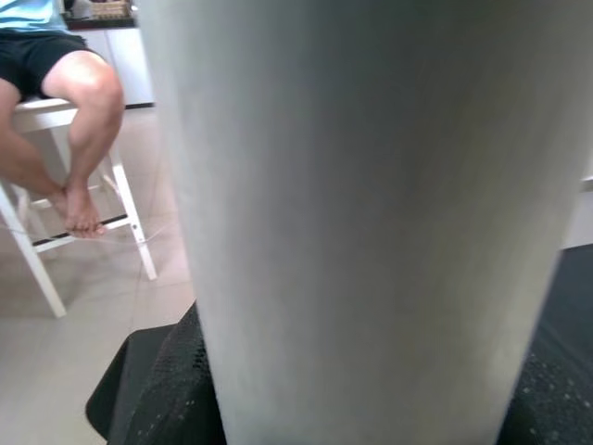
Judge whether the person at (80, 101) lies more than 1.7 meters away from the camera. no
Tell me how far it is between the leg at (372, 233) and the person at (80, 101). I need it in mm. 1051
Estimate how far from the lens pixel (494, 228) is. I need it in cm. 4.7
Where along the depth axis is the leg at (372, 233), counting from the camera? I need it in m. 0.047
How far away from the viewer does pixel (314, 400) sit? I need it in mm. 59
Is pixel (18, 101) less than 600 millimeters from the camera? no
